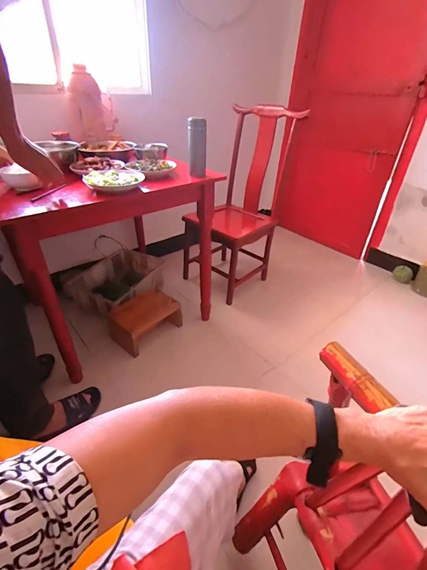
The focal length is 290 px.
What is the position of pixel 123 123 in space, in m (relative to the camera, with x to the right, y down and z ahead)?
(-0.400, -0.720, 1.288)

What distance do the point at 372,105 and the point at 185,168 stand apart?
1350 millimetres

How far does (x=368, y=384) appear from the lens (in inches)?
15.70

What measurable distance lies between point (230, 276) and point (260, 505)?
42.06 inches

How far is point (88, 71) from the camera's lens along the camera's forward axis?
114.6 cm

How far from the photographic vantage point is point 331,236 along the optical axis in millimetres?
2326

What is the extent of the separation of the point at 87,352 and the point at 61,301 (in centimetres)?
38.3

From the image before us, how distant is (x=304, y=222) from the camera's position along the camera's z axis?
2400 mm

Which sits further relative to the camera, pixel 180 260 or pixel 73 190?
pixel 180 260

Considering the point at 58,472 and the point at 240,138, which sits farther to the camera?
the point at 240,138

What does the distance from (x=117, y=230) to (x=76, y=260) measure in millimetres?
334

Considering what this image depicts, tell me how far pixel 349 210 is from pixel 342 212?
5.1cm

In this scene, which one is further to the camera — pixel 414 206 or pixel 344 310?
pixel 414 206

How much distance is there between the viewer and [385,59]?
1922mm

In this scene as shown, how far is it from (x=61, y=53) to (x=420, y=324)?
6.939ft

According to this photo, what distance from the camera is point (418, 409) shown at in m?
0.343

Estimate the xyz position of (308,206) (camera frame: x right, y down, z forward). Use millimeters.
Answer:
(755, -625, 2326)

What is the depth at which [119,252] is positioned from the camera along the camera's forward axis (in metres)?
1.692

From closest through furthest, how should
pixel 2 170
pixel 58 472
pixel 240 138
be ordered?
pixel 58 472, pixel 2 170, pixel 240 138

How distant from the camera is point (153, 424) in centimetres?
26.5

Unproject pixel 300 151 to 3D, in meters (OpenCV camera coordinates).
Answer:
(0.626, -0.964, 2.094)

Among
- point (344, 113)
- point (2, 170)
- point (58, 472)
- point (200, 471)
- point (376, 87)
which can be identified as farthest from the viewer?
point (376, 87)

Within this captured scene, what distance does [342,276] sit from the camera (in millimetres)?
2042
